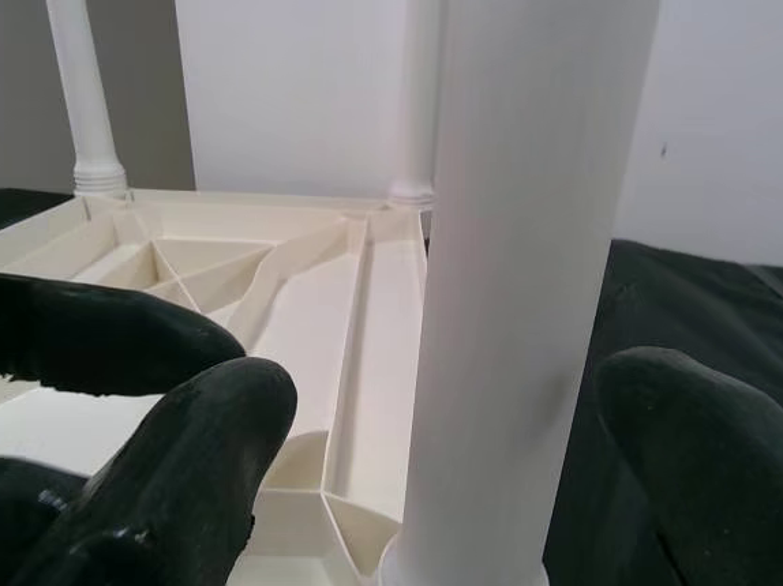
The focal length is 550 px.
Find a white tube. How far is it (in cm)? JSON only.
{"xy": [416, 130], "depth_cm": 50.7}
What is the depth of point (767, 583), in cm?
6.1
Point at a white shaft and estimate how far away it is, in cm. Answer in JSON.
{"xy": [543, 75], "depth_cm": 8.5}
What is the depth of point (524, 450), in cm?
10.8
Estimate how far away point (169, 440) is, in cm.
6.6
